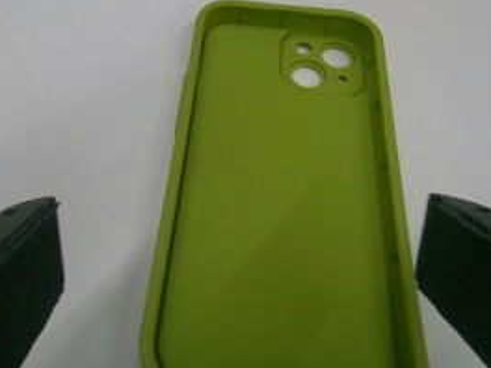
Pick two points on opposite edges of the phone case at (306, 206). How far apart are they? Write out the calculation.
Actual span ~ 7.6 cm
Edges: (164, 206), (402, 206)
Span in pixels = 402 - 164 = 238 px
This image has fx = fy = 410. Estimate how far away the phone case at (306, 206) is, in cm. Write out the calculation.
Distance = focal length * actual span / span in pixels = 410 * 7.6 / 238 = 13.1 cm
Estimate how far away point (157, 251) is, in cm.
12.0
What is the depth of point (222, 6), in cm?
17.1
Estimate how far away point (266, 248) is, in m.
0.130
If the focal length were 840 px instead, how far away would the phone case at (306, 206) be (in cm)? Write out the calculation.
Distance = focal length * actual span / span in pixels = 840 * 7.6 / 238 = 26.8 cm
